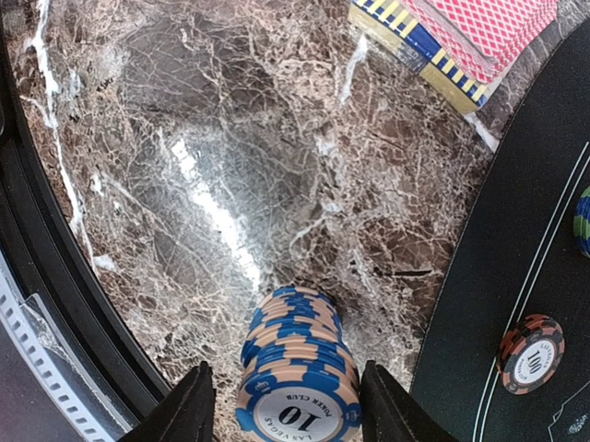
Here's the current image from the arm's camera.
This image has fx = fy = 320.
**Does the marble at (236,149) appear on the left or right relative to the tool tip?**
The answer is left.

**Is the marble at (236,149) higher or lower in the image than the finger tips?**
The marble at (236,149) is higher in the image.

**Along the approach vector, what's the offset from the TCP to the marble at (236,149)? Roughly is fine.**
It's 7 centimetres.

